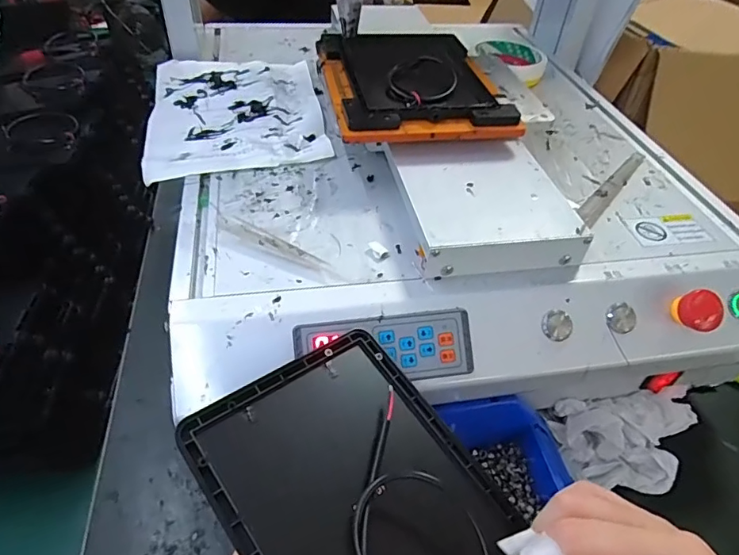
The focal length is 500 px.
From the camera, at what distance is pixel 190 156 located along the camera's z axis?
436mm

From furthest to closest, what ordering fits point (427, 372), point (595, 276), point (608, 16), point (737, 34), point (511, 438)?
1. point (737, 34)
2. point (608, 16)
3. point (511, 438)
4. point (595, 276)
5. point (427, 372)

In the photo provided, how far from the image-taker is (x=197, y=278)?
33.2 cm

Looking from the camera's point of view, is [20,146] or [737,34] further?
[737,34]

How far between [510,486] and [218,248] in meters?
0.283

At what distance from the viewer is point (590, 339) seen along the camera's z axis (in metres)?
0.348

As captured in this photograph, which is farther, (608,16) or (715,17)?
(715,17)

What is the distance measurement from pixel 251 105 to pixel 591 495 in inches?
17.59

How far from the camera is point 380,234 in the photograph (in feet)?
1.232

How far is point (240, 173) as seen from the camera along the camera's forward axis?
42.5 cm

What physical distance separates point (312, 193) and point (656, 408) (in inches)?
13.25

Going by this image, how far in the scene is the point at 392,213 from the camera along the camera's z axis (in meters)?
0.396

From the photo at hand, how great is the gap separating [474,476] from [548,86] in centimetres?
51.1

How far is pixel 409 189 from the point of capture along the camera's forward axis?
37.0 centimetres

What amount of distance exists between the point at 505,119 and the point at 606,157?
0.455ft

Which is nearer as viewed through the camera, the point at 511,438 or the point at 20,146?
the point at 511,438

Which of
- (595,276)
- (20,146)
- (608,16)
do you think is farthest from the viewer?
(608,16)

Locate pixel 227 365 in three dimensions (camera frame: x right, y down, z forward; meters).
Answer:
(-0.087, 0.054, 0.307)

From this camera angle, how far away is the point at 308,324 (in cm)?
31.7

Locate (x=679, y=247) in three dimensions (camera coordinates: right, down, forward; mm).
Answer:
(240, -23, 386)

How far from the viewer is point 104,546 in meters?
0.350

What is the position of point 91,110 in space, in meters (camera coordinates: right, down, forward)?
(-0.324, -0.195, 0.581)

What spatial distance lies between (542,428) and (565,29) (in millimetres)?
532
